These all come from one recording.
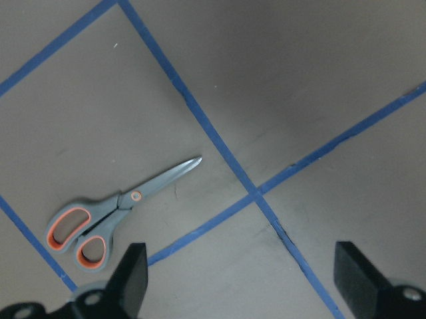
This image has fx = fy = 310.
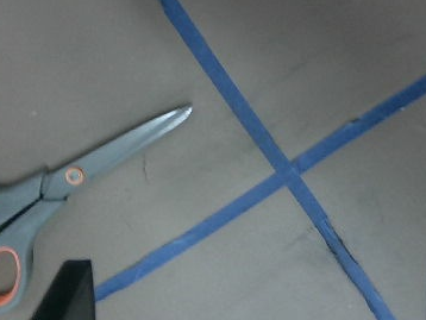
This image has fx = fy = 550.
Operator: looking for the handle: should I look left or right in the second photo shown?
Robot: left
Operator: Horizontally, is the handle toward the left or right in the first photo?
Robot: left
